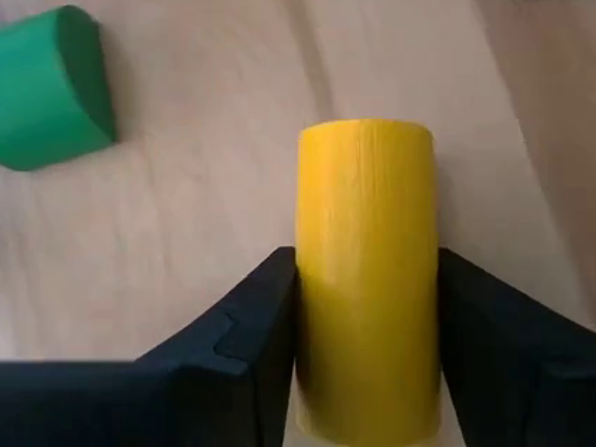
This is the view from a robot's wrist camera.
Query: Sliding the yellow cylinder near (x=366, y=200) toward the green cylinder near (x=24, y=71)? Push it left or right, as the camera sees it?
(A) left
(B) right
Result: (A) left
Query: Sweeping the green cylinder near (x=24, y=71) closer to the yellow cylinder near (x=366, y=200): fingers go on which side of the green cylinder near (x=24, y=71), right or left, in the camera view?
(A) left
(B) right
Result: (A) left
